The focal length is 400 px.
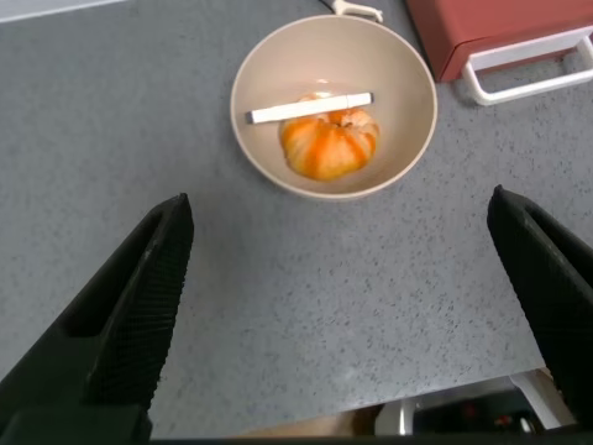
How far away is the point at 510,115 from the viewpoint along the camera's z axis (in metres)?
0.476

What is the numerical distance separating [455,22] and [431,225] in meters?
0.222

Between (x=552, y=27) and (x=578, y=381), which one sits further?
(x=552, y=27)

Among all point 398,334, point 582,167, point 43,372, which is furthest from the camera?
point 582,167

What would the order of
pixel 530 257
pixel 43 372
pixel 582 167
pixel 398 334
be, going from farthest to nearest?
pixel 582 167, pixel 398 334, pixel 530 257, pixel 43 372

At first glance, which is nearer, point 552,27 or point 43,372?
point 43,372

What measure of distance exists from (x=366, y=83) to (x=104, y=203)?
0.335 m

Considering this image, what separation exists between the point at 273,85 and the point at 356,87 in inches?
3.90

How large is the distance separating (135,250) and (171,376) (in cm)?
37.1

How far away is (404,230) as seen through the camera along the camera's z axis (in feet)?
1.465

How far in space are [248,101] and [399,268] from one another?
0.240m

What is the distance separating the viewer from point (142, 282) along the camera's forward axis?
0.280ft

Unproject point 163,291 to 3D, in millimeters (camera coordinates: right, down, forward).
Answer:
(-32, 16, 96)

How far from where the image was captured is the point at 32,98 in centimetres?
51.2

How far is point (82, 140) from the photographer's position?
1.620 feet

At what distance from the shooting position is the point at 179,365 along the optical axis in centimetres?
42.1

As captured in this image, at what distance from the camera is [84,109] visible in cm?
50.5

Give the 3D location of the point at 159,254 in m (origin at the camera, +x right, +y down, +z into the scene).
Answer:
(-0.032, 0.007, 0.095)

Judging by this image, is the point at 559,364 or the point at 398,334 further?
the point at 398,334

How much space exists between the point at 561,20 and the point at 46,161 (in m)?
0.610

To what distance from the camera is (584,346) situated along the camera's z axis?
3.04 inches

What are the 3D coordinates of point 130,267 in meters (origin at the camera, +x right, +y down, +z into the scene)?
(-0.037, 0.010, 0.090)

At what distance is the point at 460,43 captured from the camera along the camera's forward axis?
41.5 centimetres
